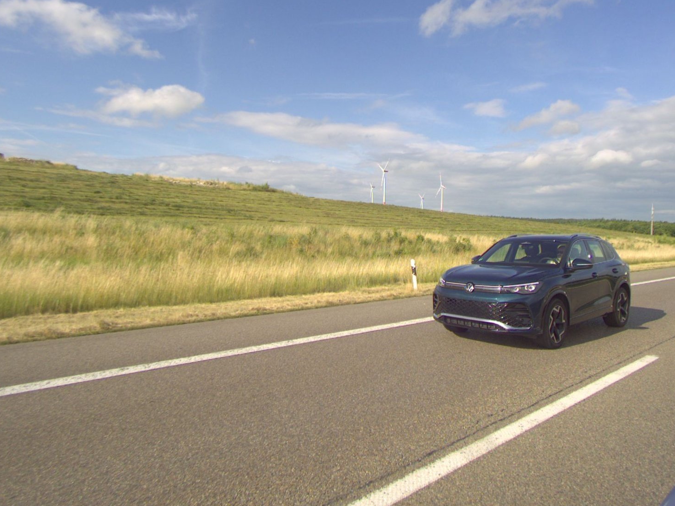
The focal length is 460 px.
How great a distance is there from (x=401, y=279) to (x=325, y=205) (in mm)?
53740

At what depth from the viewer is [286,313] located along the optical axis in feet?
32.4

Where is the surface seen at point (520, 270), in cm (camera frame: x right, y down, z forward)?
(264, 23, 660)

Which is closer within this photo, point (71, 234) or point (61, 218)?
point (71, 234)

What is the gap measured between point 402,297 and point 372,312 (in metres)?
3.07

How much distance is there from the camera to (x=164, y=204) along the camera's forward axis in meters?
44.1

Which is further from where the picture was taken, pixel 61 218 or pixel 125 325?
pixel 61 218

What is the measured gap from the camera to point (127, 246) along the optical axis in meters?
22.3

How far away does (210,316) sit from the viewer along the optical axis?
368 inches

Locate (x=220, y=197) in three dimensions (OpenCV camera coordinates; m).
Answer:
(-14.83, -6.78, 58.04)

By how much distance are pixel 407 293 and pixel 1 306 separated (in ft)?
32.2

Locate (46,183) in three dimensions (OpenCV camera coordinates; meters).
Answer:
(-28.79, -6.60, 45.15)

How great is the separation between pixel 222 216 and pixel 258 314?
35.3 metres

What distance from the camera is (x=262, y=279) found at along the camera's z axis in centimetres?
1422

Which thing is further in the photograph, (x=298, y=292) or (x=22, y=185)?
(x=22, y=185)

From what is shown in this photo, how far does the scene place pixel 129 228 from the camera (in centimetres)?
2844

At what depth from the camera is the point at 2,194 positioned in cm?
3552

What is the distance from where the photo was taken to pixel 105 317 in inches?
334

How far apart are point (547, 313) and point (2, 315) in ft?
34.4

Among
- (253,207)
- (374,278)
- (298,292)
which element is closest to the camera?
(298,292)

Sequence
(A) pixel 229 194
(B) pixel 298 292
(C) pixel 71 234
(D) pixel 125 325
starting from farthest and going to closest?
(A) pixel 229 194 > (C) pixel 71 234 > (B) pixel 298 292 > (D) pixel 125 325

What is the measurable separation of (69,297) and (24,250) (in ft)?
33.7

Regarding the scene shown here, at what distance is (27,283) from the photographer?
998 centimetres
